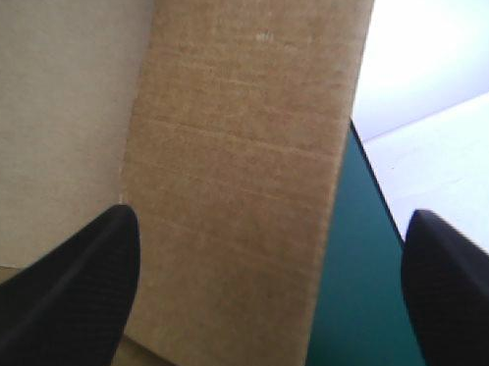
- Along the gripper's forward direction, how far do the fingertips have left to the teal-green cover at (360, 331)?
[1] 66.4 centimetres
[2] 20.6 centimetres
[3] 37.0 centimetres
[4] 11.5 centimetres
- 4
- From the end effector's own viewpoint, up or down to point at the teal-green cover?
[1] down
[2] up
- 1
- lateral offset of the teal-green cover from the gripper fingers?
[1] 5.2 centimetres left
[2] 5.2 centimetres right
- 2
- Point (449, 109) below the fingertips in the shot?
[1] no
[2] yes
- 1
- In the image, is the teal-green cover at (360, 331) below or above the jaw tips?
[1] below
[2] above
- 1
